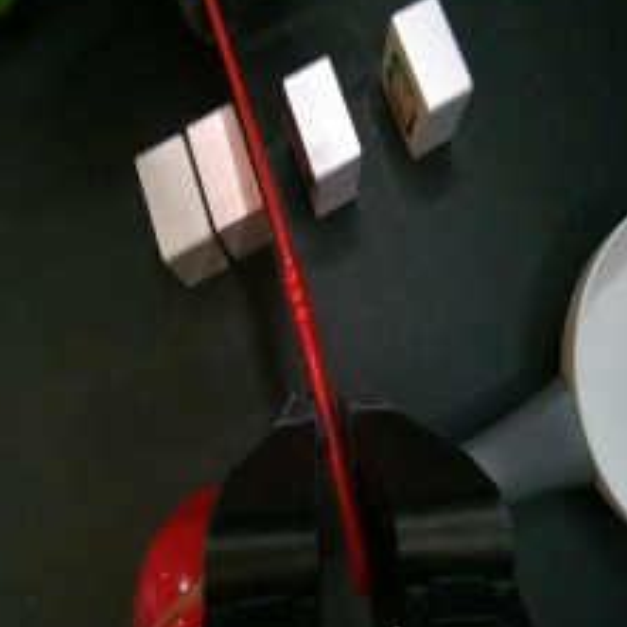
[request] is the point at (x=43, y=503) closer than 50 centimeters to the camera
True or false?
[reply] True
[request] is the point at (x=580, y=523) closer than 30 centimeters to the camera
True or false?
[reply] True
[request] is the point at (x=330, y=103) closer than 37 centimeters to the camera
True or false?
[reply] True
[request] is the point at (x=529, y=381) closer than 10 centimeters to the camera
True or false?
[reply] False
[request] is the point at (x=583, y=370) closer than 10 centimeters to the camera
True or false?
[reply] False
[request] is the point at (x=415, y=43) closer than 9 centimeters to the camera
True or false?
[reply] False
